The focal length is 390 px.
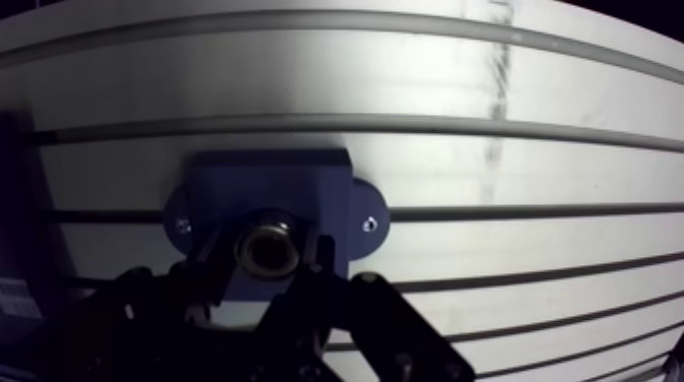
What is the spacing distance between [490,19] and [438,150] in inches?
2.89

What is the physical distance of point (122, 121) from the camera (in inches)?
6.88

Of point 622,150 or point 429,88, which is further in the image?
point 622,150

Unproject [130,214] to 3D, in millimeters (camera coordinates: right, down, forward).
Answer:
(-120, 8, 204)

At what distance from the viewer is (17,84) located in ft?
0.519

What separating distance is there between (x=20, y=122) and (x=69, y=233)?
0.076 m

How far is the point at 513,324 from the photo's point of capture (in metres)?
0.256

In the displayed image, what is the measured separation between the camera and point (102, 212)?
0.203 meters

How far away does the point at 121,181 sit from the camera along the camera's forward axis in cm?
18.9

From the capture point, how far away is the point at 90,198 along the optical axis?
7.53 inches

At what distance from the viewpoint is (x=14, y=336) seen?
8.97 inches

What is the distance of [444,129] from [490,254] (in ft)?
0.280

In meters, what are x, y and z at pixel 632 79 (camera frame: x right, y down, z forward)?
(0.182, -0.075, 0.181)

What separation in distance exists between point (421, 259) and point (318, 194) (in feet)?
0.273

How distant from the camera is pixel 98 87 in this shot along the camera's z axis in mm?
166

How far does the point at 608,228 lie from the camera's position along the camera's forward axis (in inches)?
8.91

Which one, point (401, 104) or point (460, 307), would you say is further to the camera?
point (460, 307)

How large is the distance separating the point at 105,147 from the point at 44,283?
10.8cm

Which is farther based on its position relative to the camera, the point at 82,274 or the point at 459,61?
the point at 82,274

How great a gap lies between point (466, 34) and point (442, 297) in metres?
0.158

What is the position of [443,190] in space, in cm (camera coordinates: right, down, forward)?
(5.6, -0.6, 20.4)
